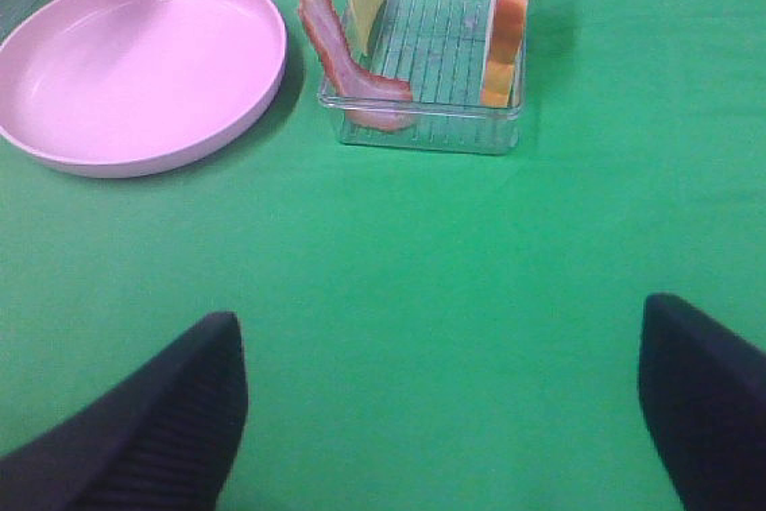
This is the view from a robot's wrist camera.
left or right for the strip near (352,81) left
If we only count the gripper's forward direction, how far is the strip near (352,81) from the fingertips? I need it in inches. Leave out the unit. 13.6
